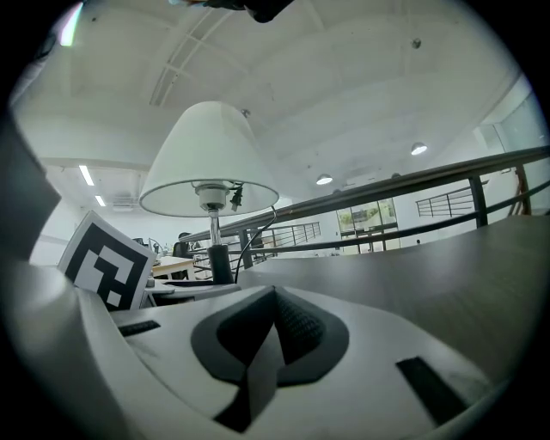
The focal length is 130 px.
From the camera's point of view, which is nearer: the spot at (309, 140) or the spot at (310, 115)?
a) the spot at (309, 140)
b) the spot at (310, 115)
b
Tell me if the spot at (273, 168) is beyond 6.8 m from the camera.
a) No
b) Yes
a
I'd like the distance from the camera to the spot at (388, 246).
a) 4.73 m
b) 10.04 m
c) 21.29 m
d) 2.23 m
a
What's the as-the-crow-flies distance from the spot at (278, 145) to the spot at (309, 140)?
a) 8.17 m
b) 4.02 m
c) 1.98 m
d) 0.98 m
d
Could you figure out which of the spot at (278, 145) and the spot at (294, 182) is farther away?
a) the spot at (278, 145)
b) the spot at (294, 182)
b
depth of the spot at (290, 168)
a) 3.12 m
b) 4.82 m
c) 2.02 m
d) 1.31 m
b
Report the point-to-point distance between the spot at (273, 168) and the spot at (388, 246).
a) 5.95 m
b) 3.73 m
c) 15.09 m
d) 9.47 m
a
